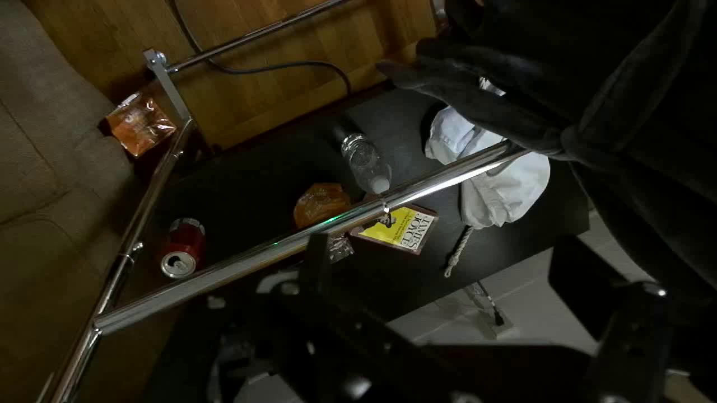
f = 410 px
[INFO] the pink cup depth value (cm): can't see any pink cup
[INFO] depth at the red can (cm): 70
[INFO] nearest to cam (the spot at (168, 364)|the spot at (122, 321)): spot at (168, 364)
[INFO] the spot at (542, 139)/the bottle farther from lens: bottle
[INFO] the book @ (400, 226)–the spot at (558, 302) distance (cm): 77
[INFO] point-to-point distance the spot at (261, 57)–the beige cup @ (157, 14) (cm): no beige cup visible
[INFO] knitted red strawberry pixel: not in view
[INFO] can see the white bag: true
